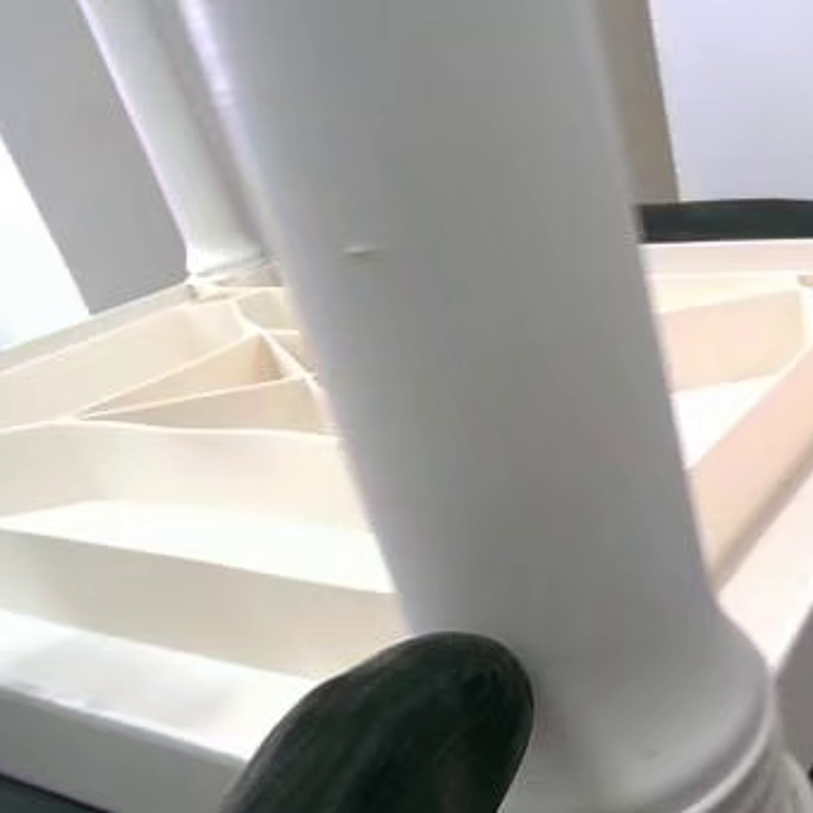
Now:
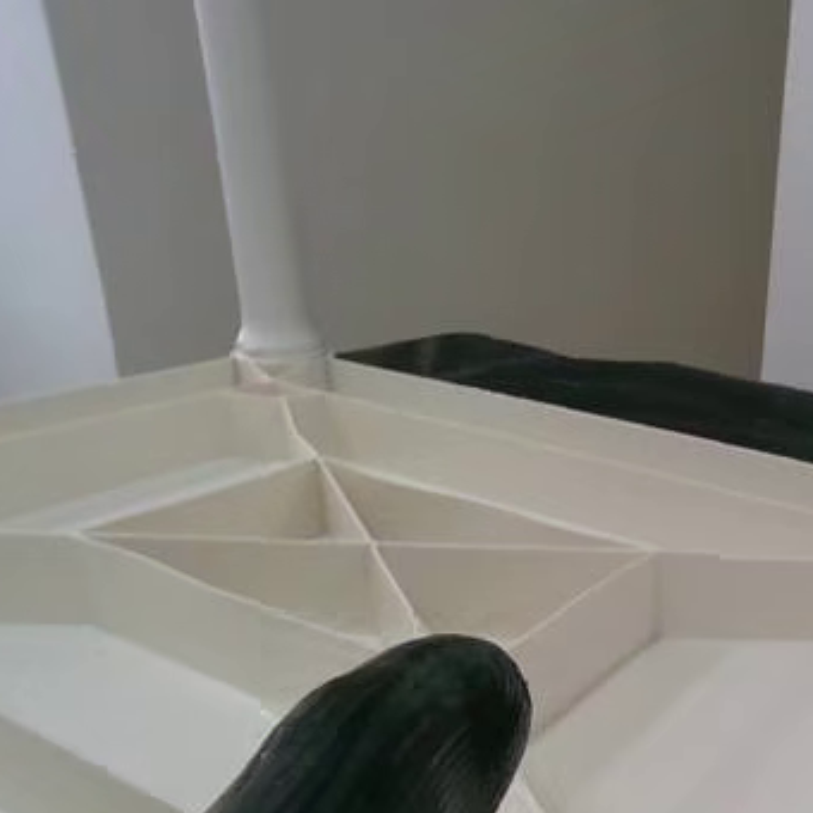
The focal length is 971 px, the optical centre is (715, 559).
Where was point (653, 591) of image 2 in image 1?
hidden
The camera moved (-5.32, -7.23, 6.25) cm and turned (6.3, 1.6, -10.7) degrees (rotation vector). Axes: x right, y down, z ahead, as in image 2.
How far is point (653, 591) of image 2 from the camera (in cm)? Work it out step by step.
Match in image 1: hidden, so can't triangulate
Depth by eye ≈ 30.6 cm
